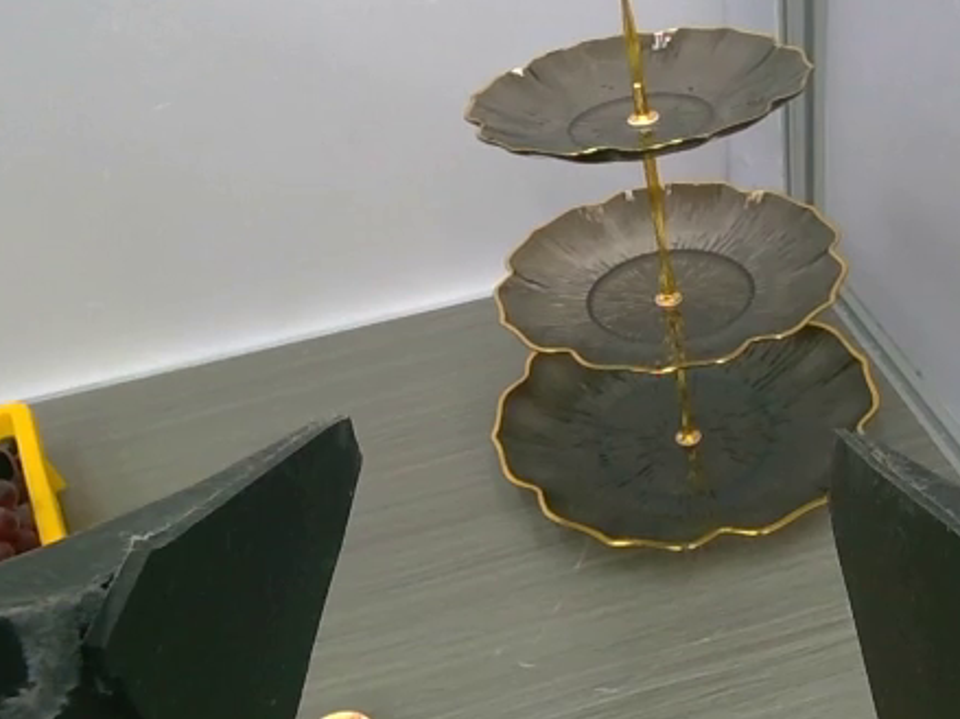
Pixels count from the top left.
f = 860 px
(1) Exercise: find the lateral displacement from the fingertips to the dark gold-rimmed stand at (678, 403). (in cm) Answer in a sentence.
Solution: The off-center distance of the dark gold-rimmed stand at (678, 403) from the gripper centerline is 5.4 centimeters to the right.
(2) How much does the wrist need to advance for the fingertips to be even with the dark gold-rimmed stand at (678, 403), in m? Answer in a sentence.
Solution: The approach depth from the fingertips to the dark gold-rimmed stand at (678, 403) is about 0.270 meters.
